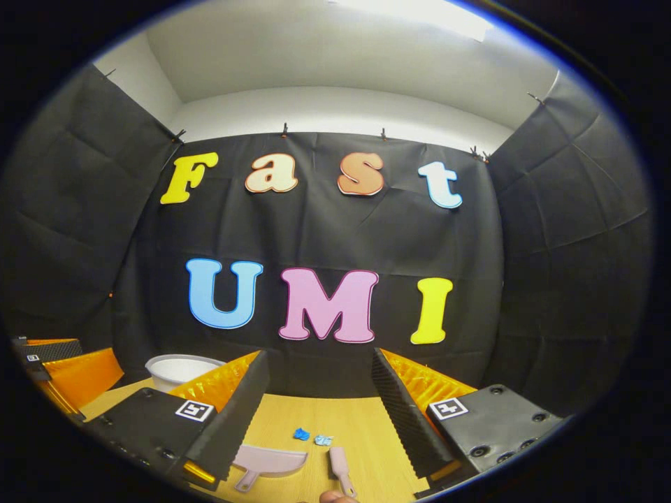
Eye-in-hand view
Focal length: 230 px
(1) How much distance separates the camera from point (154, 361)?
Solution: around 14.7 inches
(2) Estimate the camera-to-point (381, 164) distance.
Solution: around 39.2 inches
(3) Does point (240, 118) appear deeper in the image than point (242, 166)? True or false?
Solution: true
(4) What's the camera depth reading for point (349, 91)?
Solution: around 53.5 inches
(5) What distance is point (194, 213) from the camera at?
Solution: around 31.2 inches
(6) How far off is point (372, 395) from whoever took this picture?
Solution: around 28.1 inches
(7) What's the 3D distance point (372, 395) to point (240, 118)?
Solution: around 71.9 inches
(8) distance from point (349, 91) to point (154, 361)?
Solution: around 84.0 inches
